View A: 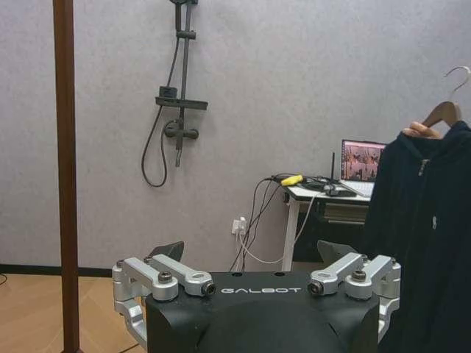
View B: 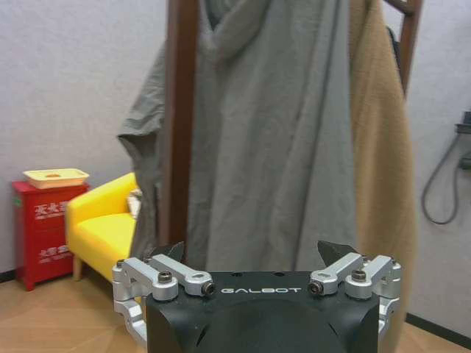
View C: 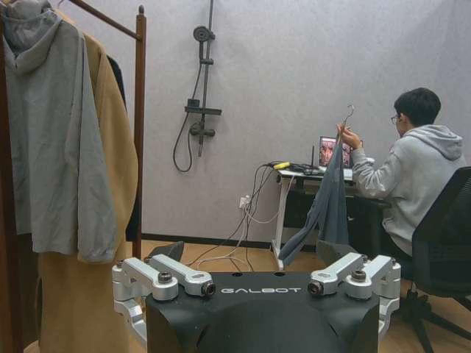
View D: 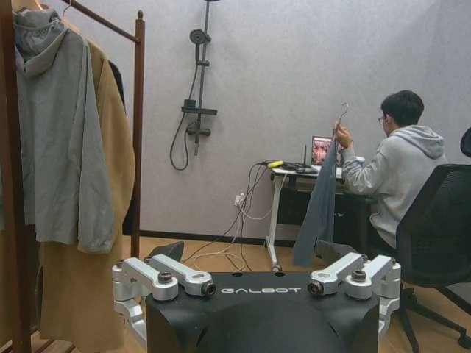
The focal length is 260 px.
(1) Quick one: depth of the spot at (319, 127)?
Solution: 2.21 m
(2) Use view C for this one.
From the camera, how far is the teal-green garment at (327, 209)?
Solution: 1.34 m
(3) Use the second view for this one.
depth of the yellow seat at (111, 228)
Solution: 1.51 m
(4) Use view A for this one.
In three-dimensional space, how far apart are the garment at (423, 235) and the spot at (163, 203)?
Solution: 1.32 m
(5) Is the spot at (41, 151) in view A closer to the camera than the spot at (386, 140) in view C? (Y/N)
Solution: Y
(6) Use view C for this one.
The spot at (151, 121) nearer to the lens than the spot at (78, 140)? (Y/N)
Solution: N
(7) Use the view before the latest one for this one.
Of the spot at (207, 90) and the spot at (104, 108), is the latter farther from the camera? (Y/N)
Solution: N
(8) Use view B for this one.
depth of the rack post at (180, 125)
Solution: 0.46 m
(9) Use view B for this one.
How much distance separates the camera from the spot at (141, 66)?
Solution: 2.03 m
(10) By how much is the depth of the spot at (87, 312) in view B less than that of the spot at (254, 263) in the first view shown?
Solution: 0.36 m
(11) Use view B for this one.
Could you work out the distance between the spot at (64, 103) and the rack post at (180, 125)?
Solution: 1.63 m
